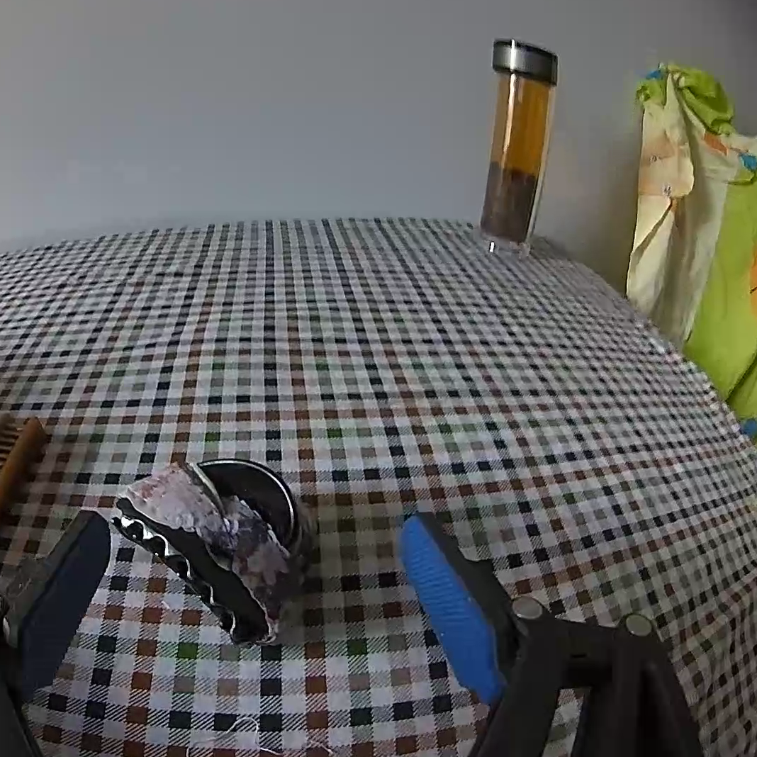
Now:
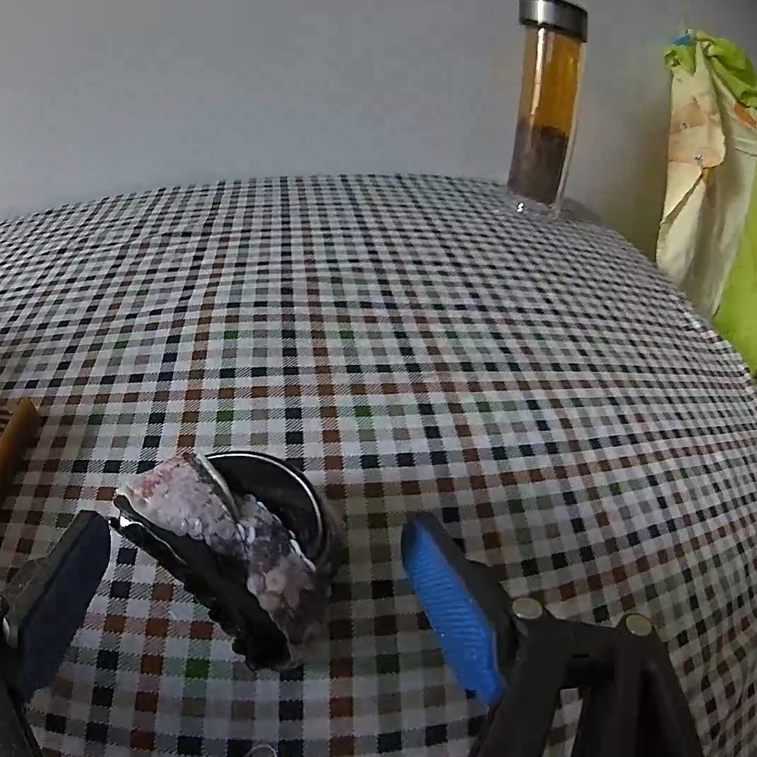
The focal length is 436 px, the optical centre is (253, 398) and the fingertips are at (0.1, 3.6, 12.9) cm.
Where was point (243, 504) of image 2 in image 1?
[228, 503]
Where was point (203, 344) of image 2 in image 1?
[194, 374]
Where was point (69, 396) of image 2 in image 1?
[72, 418]
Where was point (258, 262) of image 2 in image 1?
[244, 302]
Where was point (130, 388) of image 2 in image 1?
[128, 412]
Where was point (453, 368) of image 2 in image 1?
[418, 395]
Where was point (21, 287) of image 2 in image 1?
[24, 318]
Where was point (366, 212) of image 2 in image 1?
[345, 255]
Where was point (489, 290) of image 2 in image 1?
[456, 326]
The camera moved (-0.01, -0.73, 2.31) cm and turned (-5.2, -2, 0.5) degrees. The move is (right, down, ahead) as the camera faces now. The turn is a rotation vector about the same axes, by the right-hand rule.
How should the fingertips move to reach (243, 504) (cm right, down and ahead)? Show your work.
Same point in image 1: (228, 503)
Lens distortion: small
Without the rotation = (228, 503) rotated by (5.2, 2, -0.5) degrees = (244, 462)
Shift in y = 462 - 504 = -42 px
Pixels from centre = 462 - 398 = 64 px
Depth = (focal length * move down - pixels from centre * move ahead) / shift = (436 * (-0.73) - 64 * 2.31) / (-42) = (-318.28 - 147.84) / (-42) = -466.12 / (-42) = 11.1 cm
Right of the camera = (x - centre x) * depth / focal length = (243 - 253) * 11.1 / 436 = -0.3 cm
Down from the camera = (y - centre y) * depth / focal length = (504 - 398) * 11.1 / 436 = 2.7 cm
Offset = (right, down, depth) - fingertips = (-0.3, 2.7, 11.1) - (0.1, 3.6, 12.9) = (-0.4, -0.9, -1.8) cm
Between the fingers? maybe
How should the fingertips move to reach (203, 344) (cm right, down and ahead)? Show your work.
Same point in image 1: (194, 374)
Lens distortion: small
Without the rotation = (194, 374) rotated by (5.2, 2, -0.5) degrees = (209, 335)
Shift in y = 335 - 344 = -9 px, too small to triangulate
Estimated depth ≈ 20.0 cm
Right of the camera = (x - centre x) * depth / focal length = (203 - 253) * 20.0 / 436 = -2.3 cm
Down from the camera = (y - centre y) * depth / focal length = (344 - 398) * 20.0 / 436 = -2.5 cm
Offset = (right, down, depth) - fingertips = (-2.3, -2.5, 20.0) - (0.1, 3.6, 12.9) = (-2.4, -6.1, 7.1) cm
Between the fingers? no
